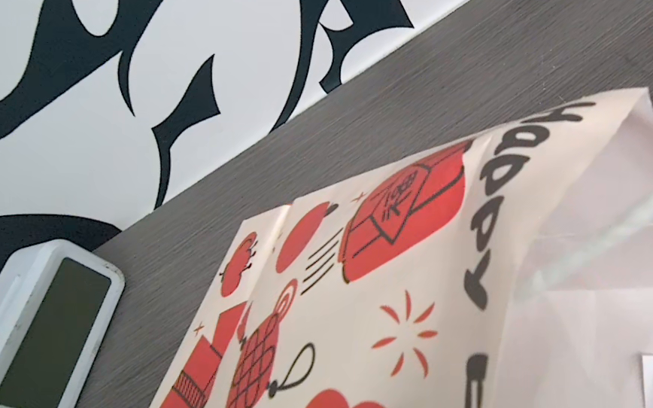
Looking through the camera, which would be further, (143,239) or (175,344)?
(143,239)

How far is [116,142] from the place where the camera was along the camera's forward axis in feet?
1.87

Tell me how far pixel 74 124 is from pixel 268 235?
352mm

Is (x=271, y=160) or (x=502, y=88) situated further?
(x=271, y=160)

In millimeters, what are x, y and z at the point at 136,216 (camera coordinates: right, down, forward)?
(-194, 12, 628)

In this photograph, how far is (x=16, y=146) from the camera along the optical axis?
55.2 cm

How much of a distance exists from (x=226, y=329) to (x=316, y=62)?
1.133 ft

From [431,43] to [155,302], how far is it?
34.3 cm

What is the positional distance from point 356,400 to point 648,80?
345 mm

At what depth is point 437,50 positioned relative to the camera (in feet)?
1.61

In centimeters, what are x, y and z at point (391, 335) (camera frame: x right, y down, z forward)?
(1.8, 3.2, 13.2)

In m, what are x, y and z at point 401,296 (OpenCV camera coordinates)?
(0.021, 0.023, 0.135)

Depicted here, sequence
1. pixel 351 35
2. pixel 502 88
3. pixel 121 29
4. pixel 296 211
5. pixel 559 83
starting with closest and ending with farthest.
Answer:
pixel 296 211, pixel 559 83, pixel 502 88, pixel 121 29, pixel 351 35

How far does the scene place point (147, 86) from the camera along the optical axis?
540mm

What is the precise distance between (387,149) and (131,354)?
0.27 m

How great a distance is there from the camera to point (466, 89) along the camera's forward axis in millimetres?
443

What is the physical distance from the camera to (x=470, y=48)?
1.534 ft

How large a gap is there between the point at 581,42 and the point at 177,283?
41.2 centimetres

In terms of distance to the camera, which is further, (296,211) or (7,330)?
(7,330)

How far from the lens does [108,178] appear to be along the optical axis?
592mm

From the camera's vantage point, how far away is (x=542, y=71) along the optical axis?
1.324 ft

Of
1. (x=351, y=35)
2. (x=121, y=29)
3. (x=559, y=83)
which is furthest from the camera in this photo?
(x=351, y=35)

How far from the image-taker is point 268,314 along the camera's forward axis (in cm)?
21.5
